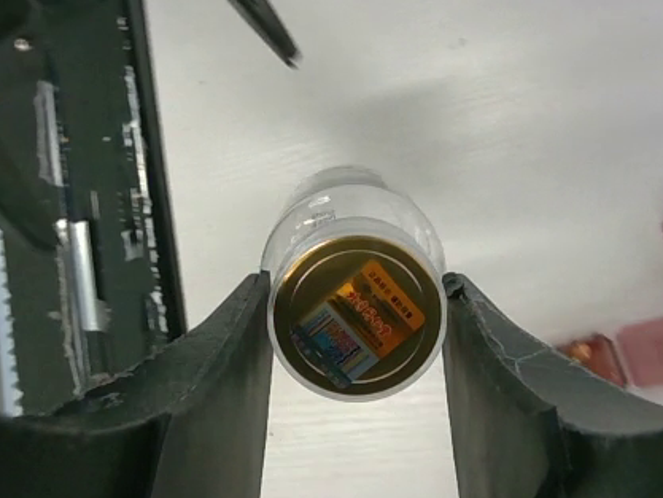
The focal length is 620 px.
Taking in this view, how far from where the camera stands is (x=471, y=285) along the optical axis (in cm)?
13.1

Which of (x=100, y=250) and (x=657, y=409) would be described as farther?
(x=100, y=250)

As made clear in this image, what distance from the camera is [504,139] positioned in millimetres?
313

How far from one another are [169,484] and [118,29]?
0.386 m

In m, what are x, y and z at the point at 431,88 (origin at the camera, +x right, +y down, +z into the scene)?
(0.054, -0.087, 0.328)

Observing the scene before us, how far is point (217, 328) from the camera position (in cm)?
10.9

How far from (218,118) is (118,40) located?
91mm

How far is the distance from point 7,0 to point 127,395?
0.165 metres

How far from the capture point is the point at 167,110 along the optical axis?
38.6cm

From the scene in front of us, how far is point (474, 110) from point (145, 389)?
272 mm

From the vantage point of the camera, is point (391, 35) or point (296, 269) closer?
point (296, 269)

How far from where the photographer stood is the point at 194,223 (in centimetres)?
37.6

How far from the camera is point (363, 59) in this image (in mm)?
342

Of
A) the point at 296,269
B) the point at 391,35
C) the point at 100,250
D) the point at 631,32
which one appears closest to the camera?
the point at 296,269

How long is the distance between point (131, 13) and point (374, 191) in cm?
30.9

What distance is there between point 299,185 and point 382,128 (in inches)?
2.23

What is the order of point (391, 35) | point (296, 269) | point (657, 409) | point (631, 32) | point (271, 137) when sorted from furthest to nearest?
point (271, 137) > point (391, 35) > point (631, 32) > point (296, 269) > point (657, 409)

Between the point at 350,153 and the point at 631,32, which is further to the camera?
the point at 350,153

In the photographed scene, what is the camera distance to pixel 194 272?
1.230 ft

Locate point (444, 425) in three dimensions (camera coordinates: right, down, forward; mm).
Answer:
(58, 90, 321)

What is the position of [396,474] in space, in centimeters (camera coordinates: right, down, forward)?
(3.4, 11.8, 32.9)

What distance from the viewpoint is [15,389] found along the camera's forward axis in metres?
0.412

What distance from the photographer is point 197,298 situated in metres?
0.374
